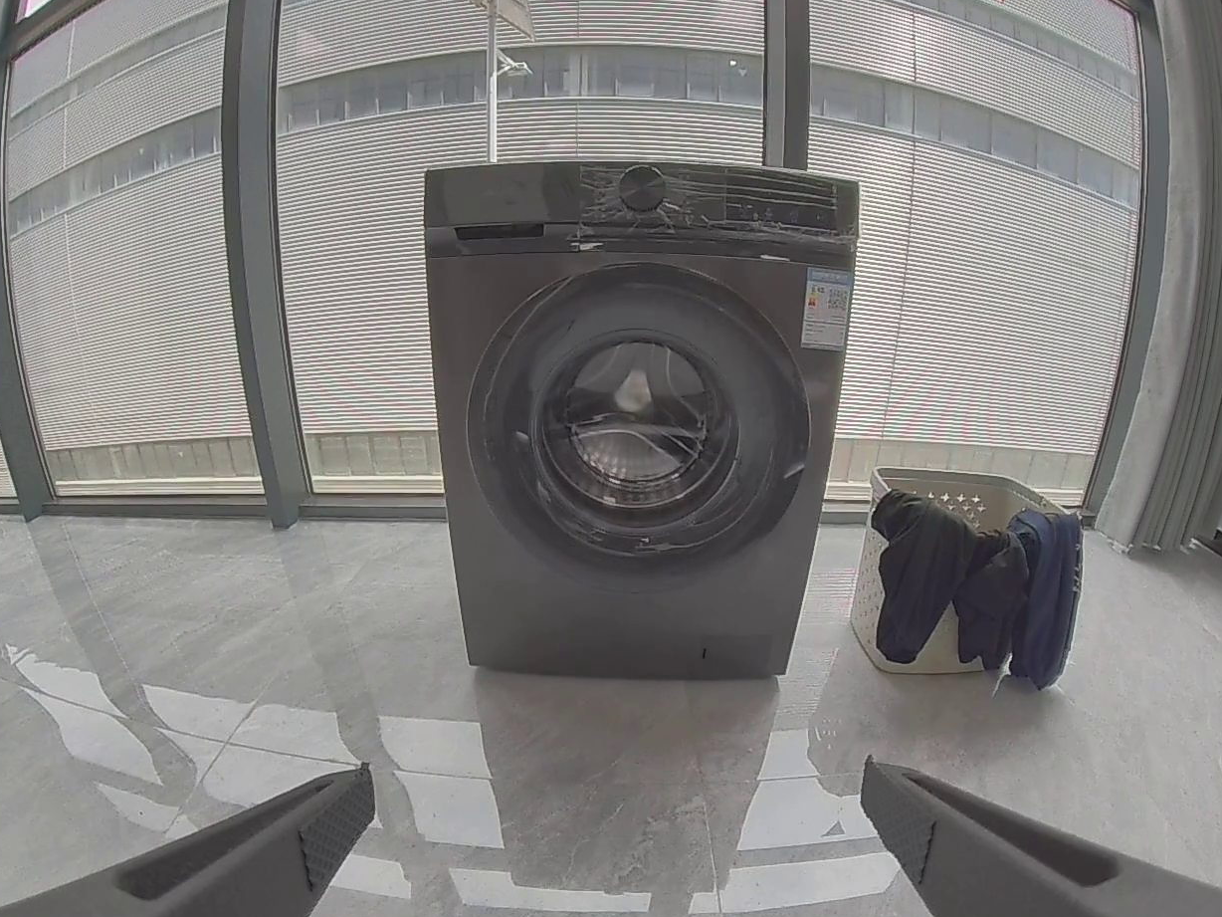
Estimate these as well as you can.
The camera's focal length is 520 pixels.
### What does the washing machine at (x=637, y=333) measure across? Reply in plain English.
Width-wise, the washing machine at (x=637, y=333) comes in at 22.9 inches.

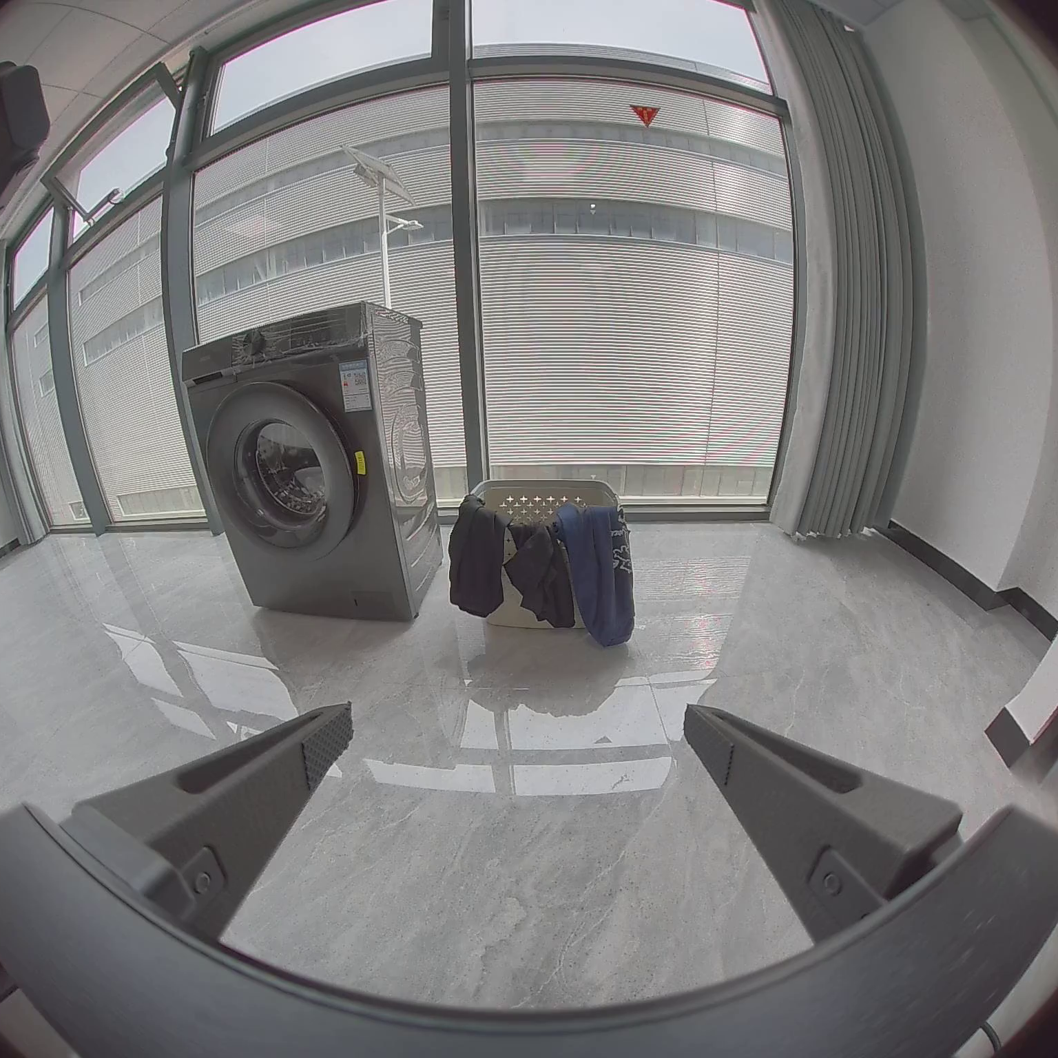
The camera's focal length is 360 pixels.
### What does the blue cloth at (x=592, y=534) measure across? Reply in plain English.
Width-wise, the blue cloth at (x=592, y=534) comes in at 5.6 inches.

